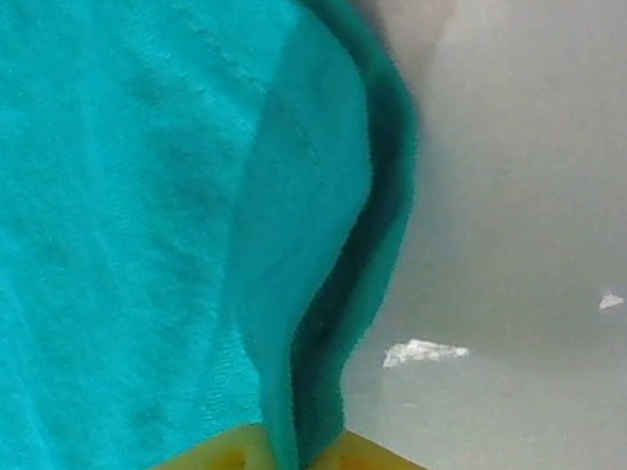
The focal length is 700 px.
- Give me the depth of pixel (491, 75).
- 8.8 centimetres
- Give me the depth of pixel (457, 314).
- 10.4 centimetres
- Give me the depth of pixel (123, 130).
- 10.2 centimetres
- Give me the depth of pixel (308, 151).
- 9.3 centimetres
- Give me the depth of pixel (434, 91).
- 9.1 centimetres
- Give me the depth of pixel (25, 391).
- 13.7 centimetres
